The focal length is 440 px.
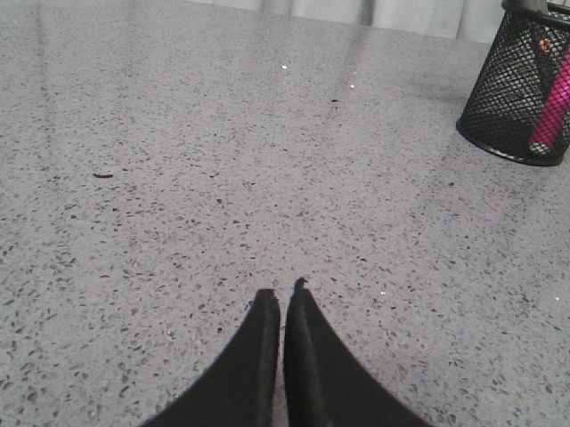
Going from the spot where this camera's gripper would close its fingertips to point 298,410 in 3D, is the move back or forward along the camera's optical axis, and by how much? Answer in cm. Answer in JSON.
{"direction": "back", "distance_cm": 3.0}

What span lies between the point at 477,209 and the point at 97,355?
211mm

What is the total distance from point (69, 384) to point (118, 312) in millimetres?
29

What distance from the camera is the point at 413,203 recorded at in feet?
0.825

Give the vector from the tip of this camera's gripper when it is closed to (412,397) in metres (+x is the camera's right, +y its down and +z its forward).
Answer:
(0.044, 0.036, 0.036)

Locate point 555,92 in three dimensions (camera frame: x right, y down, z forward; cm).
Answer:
(17.4, -6.7, 28.6)

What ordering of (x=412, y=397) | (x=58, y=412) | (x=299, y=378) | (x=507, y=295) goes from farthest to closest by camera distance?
(x=507, y=295) → (x=412, y=397) → (x=58, y=412) → (x=299, y=378)

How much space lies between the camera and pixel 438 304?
189mm

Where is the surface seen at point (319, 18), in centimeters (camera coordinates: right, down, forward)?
(4.5, -23.8, 59.2)

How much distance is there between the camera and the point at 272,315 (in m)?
0.096

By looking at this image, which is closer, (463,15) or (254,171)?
(254,171)

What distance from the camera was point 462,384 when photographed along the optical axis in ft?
0.522

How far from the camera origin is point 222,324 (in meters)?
0.163

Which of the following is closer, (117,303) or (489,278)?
(117,303)

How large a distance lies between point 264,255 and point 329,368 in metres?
0.121

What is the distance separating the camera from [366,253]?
8.24 inches

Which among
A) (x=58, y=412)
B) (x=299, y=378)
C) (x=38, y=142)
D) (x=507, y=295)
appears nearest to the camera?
(x=299, y=378)

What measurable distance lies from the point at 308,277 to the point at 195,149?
115 millimetres

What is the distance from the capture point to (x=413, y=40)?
563mm

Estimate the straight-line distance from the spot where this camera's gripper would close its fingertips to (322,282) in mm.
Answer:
74

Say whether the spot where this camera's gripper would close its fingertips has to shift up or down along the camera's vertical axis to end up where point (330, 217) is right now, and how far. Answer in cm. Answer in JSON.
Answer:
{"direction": "up", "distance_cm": 2.2}

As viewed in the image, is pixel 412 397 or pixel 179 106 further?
pixel 179 106

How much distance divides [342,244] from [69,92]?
0.212m

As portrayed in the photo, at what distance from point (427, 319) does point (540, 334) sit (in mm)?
49

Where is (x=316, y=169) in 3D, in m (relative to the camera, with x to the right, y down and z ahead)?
(0.019, -0.016, 0.265)

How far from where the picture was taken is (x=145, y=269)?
178mm

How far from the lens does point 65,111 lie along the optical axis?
273 mm
